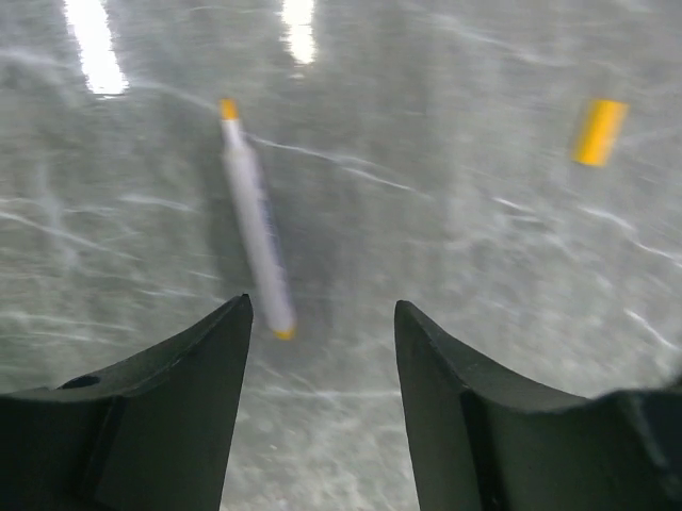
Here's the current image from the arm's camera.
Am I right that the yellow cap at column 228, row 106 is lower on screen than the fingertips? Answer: No.
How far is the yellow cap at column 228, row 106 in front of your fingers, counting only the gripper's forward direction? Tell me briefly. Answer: 6.5cm ahead.
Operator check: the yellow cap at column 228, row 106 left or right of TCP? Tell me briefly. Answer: Left!
